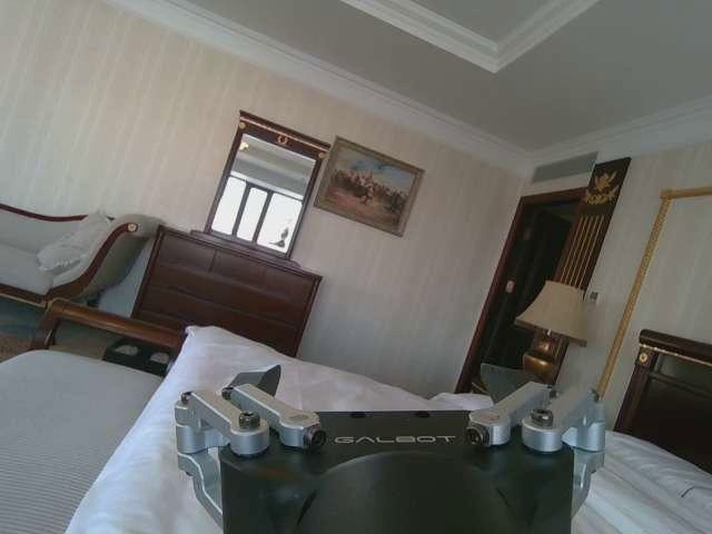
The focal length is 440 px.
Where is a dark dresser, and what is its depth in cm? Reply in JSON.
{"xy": [201, 280], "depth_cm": 299.5}
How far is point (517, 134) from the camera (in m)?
3.62
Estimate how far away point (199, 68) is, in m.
3.33
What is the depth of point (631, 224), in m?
2.65
